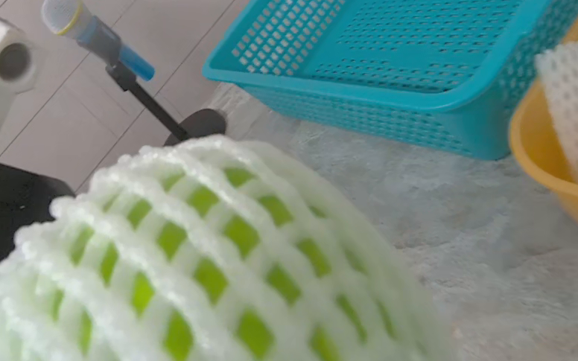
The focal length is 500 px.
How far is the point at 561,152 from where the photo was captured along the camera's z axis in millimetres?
345

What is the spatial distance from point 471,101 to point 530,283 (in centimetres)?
11.1

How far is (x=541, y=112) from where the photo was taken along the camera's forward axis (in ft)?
1.134

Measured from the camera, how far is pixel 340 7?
2.123 feet

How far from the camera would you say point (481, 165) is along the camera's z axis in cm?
41.9

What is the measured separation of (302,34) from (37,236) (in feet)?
1.876

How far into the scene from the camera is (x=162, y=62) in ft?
2.522

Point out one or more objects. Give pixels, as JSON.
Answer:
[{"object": "white foam net", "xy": [205, 237]}]

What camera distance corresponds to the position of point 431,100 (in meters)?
0.334

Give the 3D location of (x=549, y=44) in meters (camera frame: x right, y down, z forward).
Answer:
(0.169, -0.087, 0.360)

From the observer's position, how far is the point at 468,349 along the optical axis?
35.2 cm

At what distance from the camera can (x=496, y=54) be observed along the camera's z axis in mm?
322

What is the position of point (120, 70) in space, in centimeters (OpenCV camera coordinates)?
(-21.8, -13.1, 60.3)
